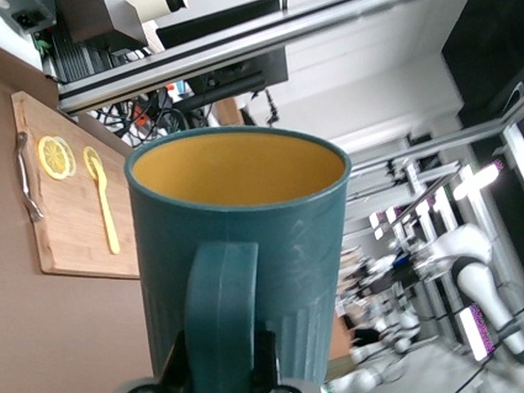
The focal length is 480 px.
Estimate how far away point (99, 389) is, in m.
0.596
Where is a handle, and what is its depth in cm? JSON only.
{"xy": [222, 280], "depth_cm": 12.5}
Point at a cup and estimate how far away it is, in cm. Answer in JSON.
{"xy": [233, 259], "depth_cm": 13.1}
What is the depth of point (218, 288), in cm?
12.3
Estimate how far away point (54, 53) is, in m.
0.748
